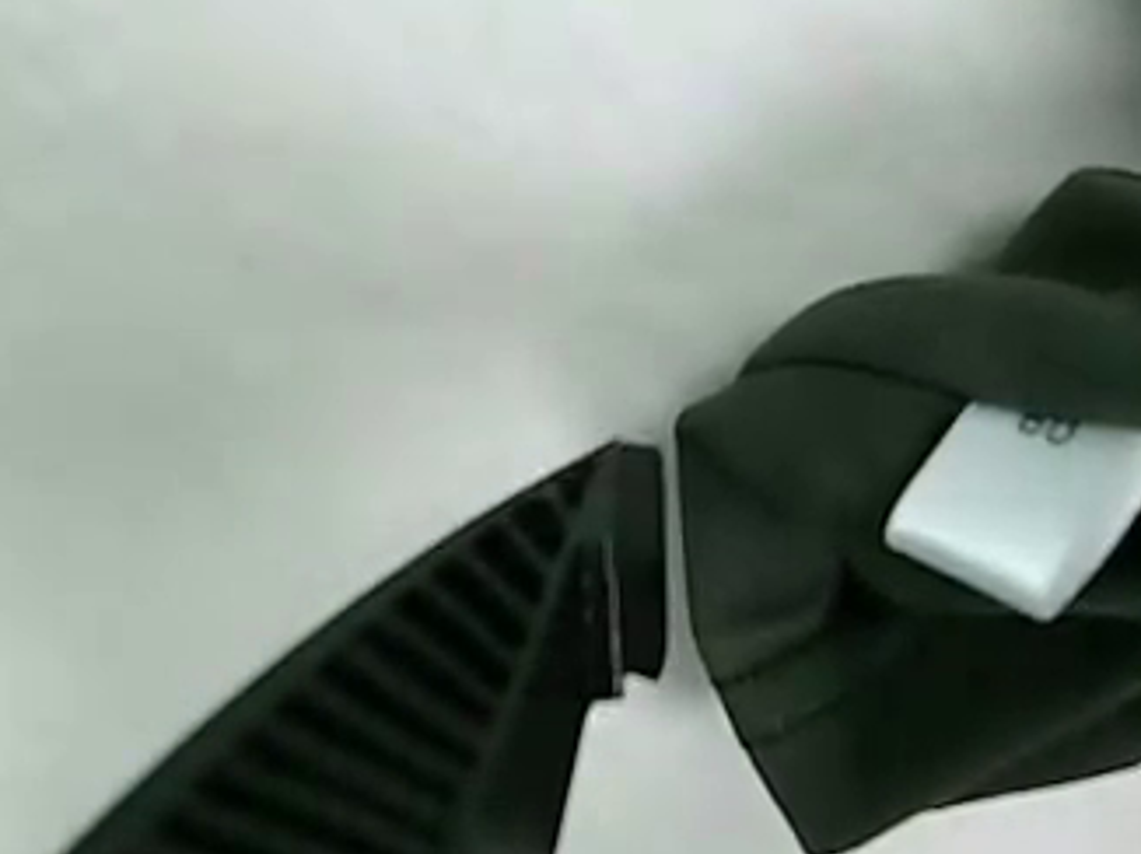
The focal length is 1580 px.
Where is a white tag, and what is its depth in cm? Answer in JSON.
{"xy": [1023, 491], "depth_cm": 11.7}
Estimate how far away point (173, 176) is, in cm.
14.7
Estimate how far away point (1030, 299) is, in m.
0.12
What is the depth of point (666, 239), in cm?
14.9
